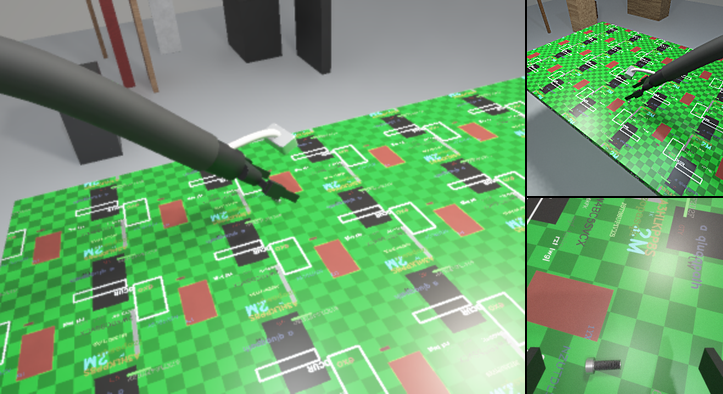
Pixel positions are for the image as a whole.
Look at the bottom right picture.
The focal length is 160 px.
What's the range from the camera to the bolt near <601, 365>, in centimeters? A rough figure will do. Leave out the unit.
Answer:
12
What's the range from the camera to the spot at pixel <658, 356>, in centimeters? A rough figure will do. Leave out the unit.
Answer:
13
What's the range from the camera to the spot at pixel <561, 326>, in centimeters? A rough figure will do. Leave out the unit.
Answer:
14
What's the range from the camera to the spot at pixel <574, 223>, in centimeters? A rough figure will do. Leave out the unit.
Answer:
18
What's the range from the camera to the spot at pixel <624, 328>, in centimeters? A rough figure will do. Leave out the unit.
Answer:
14
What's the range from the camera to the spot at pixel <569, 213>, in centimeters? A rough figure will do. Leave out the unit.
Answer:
19
